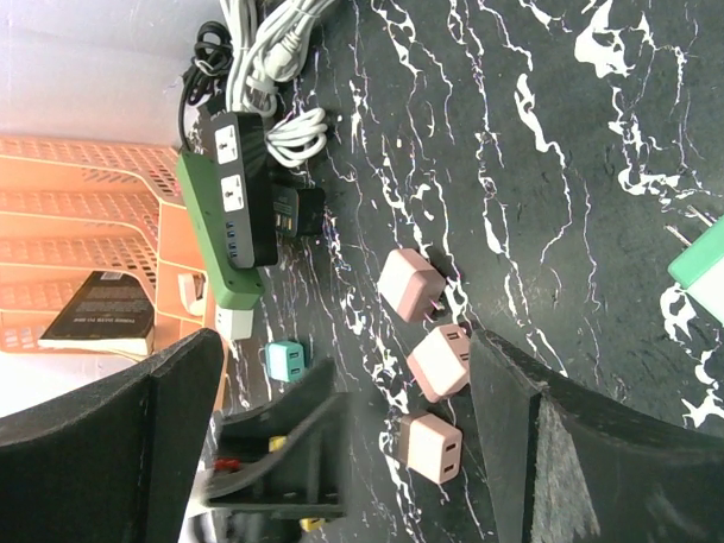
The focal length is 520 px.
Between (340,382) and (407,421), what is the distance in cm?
13.2

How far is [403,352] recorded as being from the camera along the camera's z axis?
17.38 inches

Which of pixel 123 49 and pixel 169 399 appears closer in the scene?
pixel 169 399

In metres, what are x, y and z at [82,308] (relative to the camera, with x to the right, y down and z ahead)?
(-0.418, 0.055, 0.771)

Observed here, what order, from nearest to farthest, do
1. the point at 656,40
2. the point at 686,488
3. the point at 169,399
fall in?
1. the point at 686,488
2. the point at 169,399
3. the point at 656,40

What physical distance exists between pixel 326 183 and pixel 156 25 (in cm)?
32.4

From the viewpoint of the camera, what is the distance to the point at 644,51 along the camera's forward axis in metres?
0.265

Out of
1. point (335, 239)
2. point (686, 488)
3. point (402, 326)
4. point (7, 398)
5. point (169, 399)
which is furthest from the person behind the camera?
point (7, 398)

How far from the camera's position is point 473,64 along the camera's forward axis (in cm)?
35.5

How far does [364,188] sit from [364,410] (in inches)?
8.30

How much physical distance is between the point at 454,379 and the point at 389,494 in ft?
0.588

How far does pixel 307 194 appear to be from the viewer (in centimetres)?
50.7

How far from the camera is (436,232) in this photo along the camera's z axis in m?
0.398

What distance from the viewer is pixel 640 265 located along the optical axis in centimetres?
27.5

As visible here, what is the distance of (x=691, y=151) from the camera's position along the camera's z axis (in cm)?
25.1

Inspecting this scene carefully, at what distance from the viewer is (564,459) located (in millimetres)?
78

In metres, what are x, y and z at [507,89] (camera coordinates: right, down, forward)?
(0.095, -0.118, 0.335)

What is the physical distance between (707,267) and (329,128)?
36.0 cm

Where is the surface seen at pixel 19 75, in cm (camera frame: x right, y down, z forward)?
(-43.8, -25.1, 66.2)

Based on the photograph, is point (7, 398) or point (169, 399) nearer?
point (169, 399)

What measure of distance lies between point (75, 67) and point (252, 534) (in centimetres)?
61.3

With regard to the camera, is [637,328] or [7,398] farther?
[7,398]

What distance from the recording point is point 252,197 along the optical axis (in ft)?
1.712
